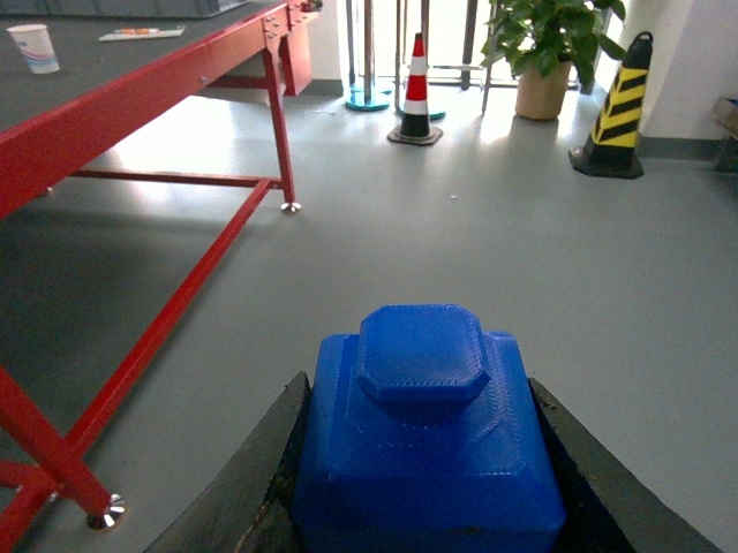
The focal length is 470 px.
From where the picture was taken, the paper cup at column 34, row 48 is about 38.5 inches away.
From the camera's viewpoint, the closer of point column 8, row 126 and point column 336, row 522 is point column 336, row 522.
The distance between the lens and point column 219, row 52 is 51.0 inches.
